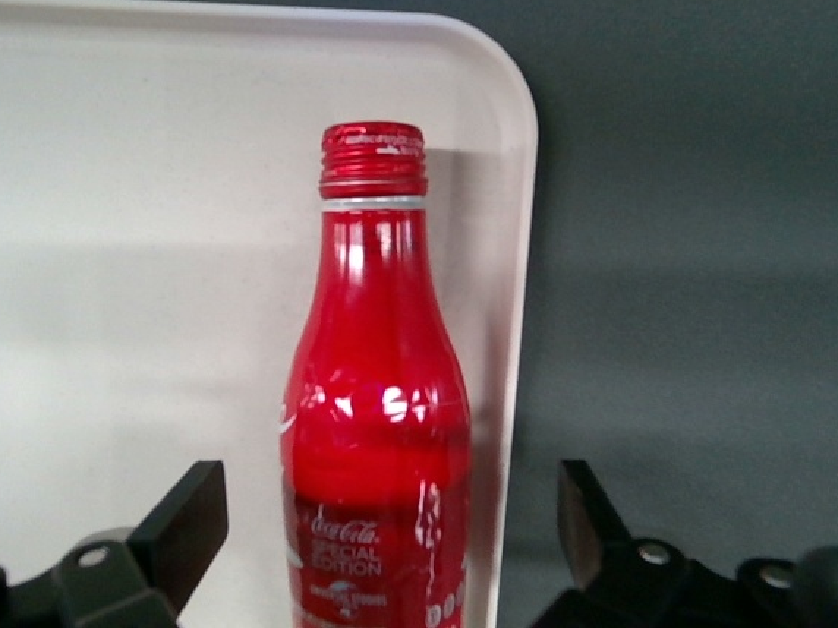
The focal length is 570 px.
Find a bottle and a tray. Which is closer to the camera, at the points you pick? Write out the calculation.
Bottle: pixel (377, 409), depth ≈ 13.6 cm
Tray: pixel (132, 204), depth ≈ 18.1 cm
Depths: 13.6 < 18.1
Closer to the camera: bottle
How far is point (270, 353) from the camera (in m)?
0.18
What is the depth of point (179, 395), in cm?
18.6
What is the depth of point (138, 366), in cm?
18.6
